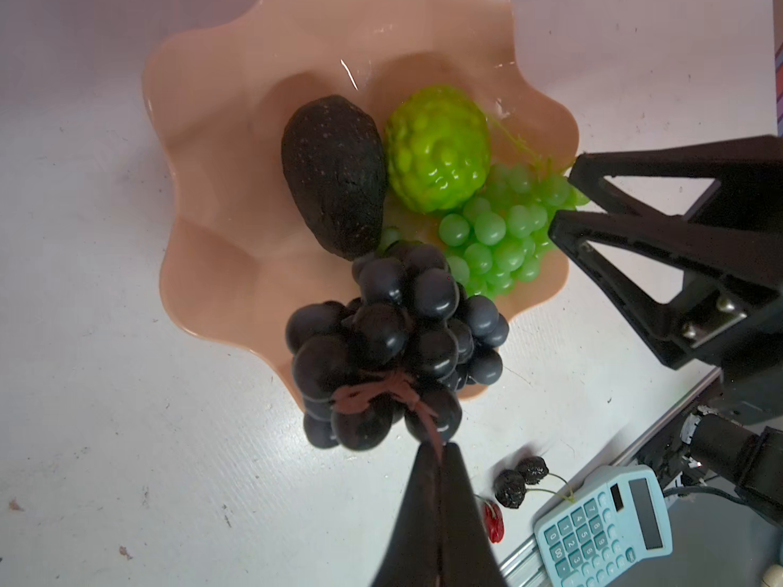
Q: Estimate the bumpy lime-green ball's real width, not how big it looks in the image. No need to be exact. Reply in plain English.
A: Just about 0.06 m.
